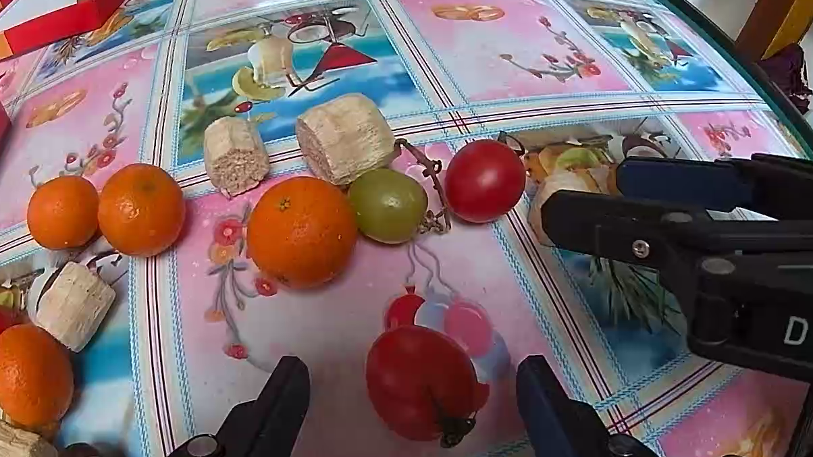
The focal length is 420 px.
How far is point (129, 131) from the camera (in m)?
0.17
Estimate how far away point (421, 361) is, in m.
0.10
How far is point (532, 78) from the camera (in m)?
0.22
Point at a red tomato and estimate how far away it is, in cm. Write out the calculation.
Position in the image: (486, 173)
Edge pixels: (452, 212), (513, 151)
Apparent size = sqrt((513 - 452)**2 + (212 - 151)**2) = 86 px
Real size ~ 3.2 cm
Distance = focal length * real size / apparent size = 420 * 3.2 / 86 = 15.6 cm
